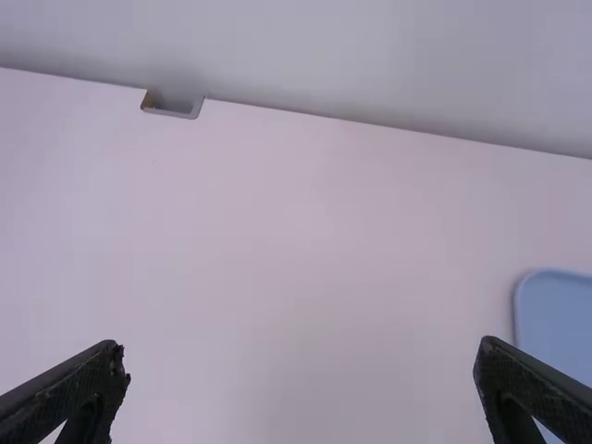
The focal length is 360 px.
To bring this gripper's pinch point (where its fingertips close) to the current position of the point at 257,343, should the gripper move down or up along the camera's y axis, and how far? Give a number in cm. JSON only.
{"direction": "down", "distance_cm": 6.1}

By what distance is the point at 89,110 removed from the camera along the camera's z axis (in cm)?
39.0

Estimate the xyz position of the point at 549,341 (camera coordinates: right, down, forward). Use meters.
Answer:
(0.211, 0.096, 0.300)

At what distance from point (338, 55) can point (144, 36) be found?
20.1cm

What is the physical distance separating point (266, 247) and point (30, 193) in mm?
234

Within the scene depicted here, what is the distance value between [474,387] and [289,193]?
230mm

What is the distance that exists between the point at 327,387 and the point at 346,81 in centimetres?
29.5

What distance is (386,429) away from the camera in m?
0.274

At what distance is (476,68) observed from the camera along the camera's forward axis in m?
0.339

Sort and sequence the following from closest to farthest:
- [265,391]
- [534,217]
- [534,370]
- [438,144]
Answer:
[534,370] < [265,391] < [534,217] < [438,144]

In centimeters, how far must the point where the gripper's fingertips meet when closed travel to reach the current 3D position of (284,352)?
21.1

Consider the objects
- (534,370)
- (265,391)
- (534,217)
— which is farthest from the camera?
(534,217)

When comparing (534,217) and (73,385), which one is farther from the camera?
(534,217)

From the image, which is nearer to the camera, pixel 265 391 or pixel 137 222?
pixel 265 391

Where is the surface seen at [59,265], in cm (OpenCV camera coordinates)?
(-21.0, 3.4, 31.7)

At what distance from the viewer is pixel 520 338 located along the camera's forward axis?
299mm

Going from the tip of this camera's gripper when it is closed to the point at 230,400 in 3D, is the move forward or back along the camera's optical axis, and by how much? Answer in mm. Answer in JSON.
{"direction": "forward", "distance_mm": 184}

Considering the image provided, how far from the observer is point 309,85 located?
15.44 inches

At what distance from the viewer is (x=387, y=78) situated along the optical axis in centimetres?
36.7

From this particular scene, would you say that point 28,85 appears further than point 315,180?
Yes

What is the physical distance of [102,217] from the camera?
0.338m

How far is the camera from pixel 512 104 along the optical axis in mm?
367

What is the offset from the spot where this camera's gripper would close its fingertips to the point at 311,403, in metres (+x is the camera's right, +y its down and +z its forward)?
(0.010, 0.103, 0.185)

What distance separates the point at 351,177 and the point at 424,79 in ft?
0.398

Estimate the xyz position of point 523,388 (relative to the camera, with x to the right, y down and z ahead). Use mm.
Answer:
(47, 34, 75)

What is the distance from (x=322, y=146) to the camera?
38.1 centimetres

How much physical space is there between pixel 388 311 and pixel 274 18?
0.924 ft
